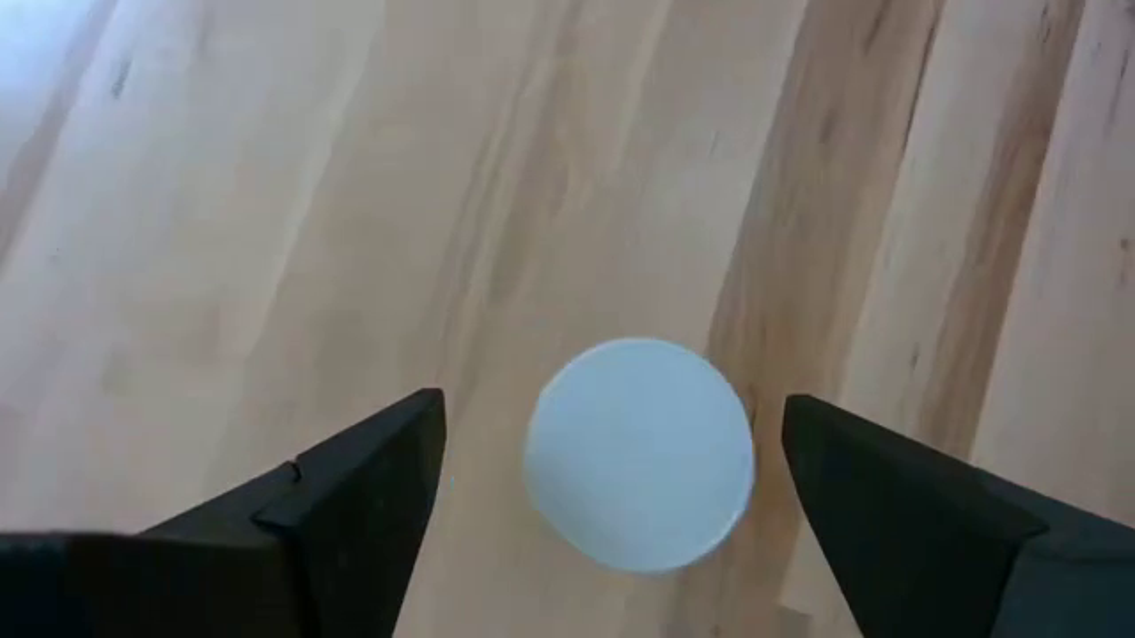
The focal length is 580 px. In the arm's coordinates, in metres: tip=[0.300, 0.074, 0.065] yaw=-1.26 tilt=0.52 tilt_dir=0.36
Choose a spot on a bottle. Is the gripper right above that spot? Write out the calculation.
Bottle: at (641, 454)
Where the gripper would land: (623, 424)
Gap right in the image ≈ 0.004 m
Gap up in the image ≈ -0.005 m
Image right, in the arm's axes = (cos(yaw), sin(yaw)) = (cos(-1.26), sin(-1.26)) = (0.306, -0.952)
Image up, in the arm's axes = (-sin(yaw), cos(yaw)) = (0.952, 0.306)
Move = gap right * image right + gap up * image up = 0.004 * (0.306, -0.952) + (-0.005) * (0.952, 0.306) = (-0.004, -0.005) m
Target = tip + move = (0.300, 0.074) + (-0.004, -0.005) = (0.296, 0.069) m
Distance to move = sqrt((-0.004)^2 + (-0.005)^2) = 0.006 m
Lined up (within 0.02 m)? 0.006 < 0.02, so yes
